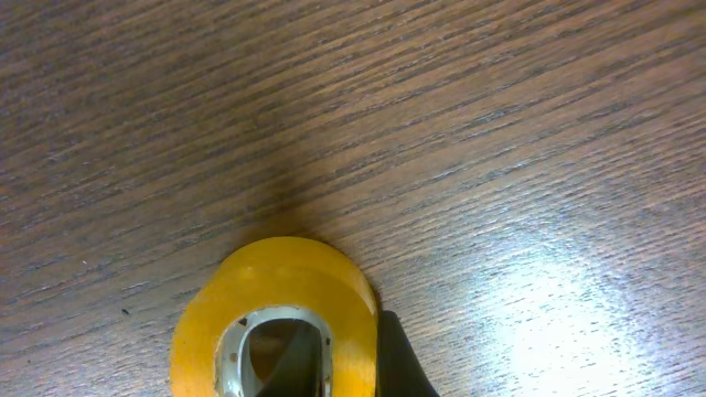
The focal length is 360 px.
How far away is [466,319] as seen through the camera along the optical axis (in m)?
0.100

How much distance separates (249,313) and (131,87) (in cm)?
6.1

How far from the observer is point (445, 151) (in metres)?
0.090

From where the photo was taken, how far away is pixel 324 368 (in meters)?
0.077

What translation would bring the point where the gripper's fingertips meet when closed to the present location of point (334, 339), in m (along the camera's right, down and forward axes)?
(-0.003, -0.004, -0.016)

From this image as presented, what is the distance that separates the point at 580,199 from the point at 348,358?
0.072m

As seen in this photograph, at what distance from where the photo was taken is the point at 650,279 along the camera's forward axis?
98 millimetres

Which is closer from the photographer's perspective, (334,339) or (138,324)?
(334,339)

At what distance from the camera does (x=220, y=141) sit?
0.088m

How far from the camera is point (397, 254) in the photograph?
0.096 metres

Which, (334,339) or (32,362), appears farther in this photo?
(32,362)

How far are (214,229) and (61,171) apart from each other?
41mm

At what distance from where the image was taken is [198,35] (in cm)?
8.3

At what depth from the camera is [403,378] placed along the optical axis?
0.060m

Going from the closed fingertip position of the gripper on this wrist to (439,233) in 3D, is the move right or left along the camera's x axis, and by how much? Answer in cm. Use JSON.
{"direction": "right", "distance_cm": 2.4}

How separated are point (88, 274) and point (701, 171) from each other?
16.4 centimetres

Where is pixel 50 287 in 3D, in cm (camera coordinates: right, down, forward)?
(-8.2, 2.4, 9.7)

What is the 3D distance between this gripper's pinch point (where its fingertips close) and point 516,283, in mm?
47

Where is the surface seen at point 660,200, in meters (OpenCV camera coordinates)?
(0.082, 0.001, 0.093)

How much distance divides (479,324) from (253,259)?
6.5cm

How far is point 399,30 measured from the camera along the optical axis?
8.4 cm

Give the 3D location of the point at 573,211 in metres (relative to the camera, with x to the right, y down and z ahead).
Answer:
(0.059, 0.004, 0.093)

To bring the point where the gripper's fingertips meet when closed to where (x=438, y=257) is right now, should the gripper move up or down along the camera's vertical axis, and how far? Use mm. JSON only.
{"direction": "up", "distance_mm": 19}

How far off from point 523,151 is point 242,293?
0.076 m
